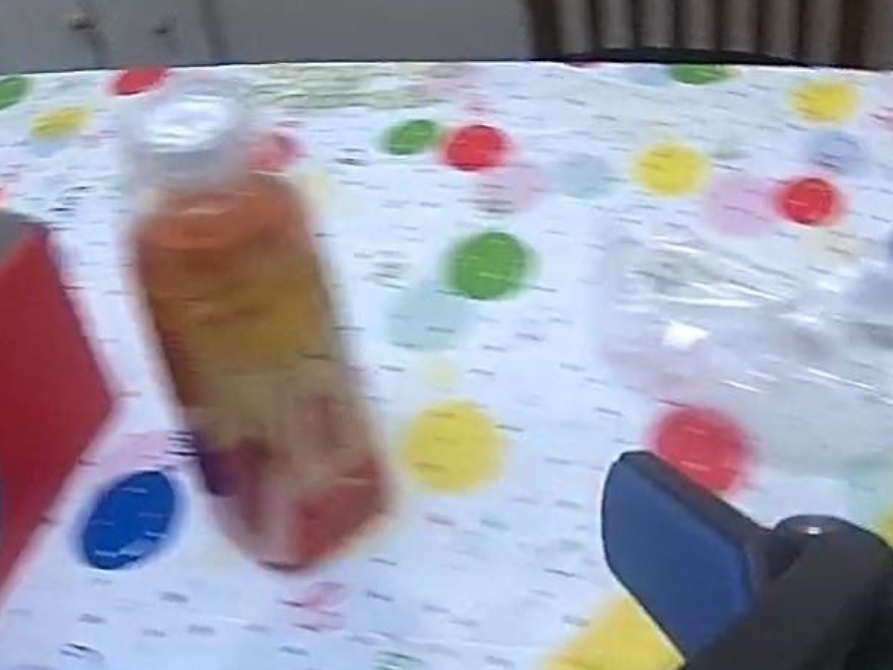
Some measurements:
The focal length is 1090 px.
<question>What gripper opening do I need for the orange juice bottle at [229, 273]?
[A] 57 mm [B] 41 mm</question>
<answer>A</answer>
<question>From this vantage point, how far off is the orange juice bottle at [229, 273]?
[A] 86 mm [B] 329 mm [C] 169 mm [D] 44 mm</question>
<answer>B</answer>
